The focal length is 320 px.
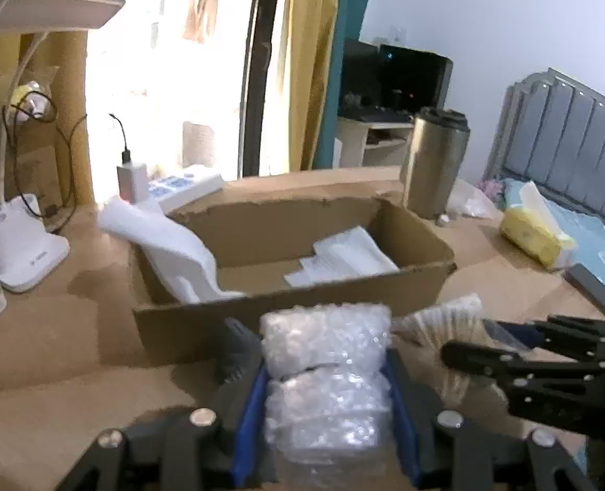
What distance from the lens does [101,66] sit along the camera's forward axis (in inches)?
54.88

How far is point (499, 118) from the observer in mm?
1741

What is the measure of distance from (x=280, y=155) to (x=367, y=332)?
3.505ft

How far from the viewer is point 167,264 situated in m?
0.232

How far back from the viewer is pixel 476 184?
6.599 ft

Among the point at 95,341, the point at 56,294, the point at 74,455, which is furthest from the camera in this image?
the point at 56,294

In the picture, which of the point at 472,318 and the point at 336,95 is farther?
the point at 336,95

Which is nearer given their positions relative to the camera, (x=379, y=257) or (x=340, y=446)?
(x=340, y=446)

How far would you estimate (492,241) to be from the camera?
44.0 cm

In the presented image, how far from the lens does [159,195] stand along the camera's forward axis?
41.3cm

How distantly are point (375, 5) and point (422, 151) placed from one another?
2033mm

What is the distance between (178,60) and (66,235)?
4.896ft

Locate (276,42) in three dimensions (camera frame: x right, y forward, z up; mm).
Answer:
(-120, 1119, 833)

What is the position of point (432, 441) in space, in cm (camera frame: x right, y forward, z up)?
(3.2, 6.4, -4.8)

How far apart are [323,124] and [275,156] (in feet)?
0.733

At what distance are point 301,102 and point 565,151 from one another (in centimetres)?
182.7

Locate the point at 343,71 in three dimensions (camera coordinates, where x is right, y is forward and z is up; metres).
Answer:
(0.199, 1.505, 0.921)

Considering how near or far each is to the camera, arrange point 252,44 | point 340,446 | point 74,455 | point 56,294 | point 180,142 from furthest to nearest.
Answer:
point 180,142, point 252,44, point 56,294, point 74,455, point 340,446

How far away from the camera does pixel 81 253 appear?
327mm

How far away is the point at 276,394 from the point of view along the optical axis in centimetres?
9.1

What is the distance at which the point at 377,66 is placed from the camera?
1667 mm

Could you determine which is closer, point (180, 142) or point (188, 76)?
point (188, 76)

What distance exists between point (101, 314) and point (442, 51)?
227.3 centimetres
